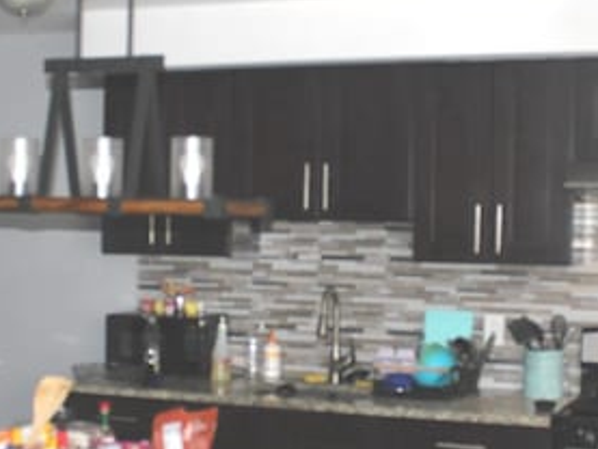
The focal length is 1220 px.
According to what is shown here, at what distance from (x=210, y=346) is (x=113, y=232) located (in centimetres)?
66

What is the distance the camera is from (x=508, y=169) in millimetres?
4541

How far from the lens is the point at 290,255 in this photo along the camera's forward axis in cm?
521

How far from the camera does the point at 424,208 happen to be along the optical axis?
4663 millimetres

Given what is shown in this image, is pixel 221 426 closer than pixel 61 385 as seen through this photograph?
No

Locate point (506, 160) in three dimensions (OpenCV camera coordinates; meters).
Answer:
(0.77, -0.24, 4.54)

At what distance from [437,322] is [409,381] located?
0.43 m

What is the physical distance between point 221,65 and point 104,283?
129 cm

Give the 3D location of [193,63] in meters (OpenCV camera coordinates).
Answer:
(-0.41, -0.63, 4.85)

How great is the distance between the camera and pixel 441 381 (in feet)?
14.9

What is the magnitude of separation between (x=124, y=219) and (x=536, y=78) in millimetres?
1822

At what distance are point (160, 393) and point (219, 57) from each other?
4.35ft

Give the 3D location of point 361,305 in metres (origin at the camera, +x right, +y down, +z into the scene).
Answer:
(0.26, 0.34, 5.08)

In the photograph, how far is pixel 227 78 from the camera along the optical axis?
4954 millimetres

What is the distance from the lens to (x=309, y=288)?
518cm

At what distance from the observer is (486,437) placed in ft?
14.0

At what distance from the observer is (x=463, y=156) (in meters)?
4.61

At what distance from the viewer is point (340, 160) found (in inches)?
188

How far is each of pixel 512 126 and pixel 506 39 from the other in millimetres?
333

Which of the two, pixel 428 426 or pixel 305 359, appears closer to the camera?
pixel 428 426

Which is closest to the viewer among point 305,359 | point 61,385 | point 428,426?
point 61,385

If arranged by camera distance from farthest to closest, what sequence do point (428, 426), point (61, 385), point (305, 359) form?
point (305, 359), point (428, 426), point (61, 385)
